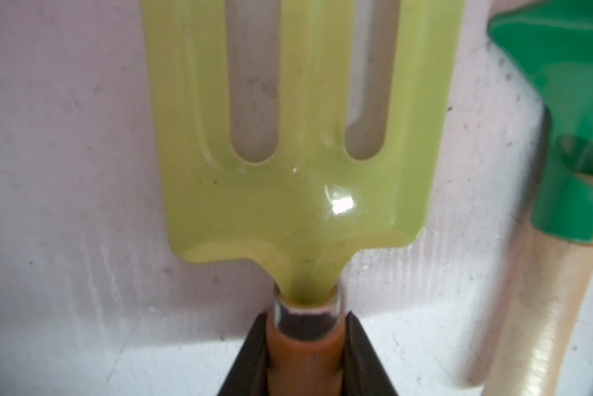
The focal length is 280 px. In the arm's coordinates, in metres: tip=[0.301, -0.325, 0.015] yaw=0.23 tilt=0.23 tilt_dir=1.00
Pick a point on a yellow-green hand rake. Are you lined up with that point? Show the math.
Yellow-green hand rake: at (292, 208)
Spot straight below the gripper: (303, 331)
Gap right in the picture ~ -0.003 m
Gap up in the picture ~ 0.047 m
Picture right, in the arm's axes = (cos(yaw), sin(yaw)) = (cos(0.23), sin(0.23)) = (0.974, 0.228)
Picture up, in the arm's axes = (-sin(yaw), cos(yaw)) = (-0.228, 0.974)
Move = gap right * picture right + gap up * picture up = -0.003 * (0.974, 0.228) + 0.047 * (-0.228, 0.974) = (-0.014, 0.045) m
Target = tip + move = (0.301, -0.325) + (-0.014, 0.045) = (0.287, -0.280) m
Distance to move = sqrt((-0.014)**2 + 0.045**2) = 0.047 m
Lined up (within 0.02 m)? 0.047 >= 0.02, so no
